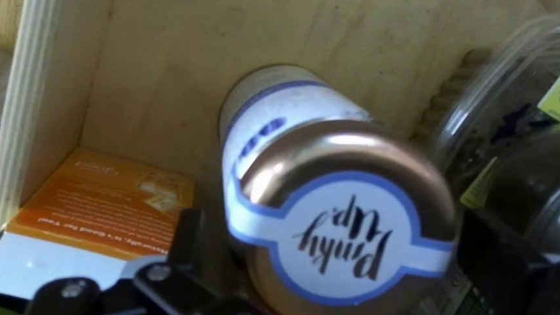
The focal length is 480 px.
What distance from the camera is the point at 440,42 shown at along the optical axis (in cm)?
26.5

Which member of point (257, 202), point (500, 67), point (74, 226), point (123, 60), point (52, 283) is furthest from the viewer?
point (123, 60)

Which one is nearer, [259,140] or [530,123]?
[259,140]

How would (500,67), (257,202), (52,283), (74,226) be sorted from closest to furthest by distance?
(52,283), (257,202), (74,226), (500,67)

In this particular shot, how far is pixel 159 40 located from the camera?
0.799 feet

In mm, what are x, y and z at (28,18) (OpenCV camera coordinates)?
(-83, -46, 152)

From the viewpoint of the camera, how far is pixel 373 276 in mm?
133

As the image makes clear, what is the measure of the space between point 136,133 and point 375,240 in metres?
0.168

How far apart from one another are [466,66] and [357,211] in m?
0.174

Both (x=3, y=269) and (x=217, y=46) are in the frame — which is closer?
(x=3, y=269)

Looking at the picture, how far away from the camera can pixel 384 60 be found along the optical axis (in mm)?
264

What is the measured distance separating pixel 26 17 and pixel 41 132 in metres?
0.043

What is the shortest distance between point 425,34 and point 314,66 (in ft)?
0.199

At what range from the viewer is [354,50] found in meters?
0.260

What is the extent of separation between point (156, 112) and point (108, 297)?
0.159m

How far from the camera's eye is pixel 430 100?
0.897ft

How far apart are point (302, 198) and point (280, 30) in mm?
148

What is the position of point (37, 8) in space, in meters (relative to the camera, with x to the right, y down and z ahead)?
(-0.080, -0.049, 0.152)

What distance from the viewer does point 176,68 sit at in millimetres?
249

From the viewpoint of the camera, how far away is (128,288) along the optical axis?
11.2 cm

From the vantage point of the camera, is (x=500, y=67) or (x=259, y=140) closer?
(x=259, y=140)

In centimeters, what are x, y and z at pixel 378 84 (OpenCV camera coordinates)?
(5.3, -3.9, 26.7)

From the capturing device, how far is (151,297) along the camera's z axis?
0.340 ft
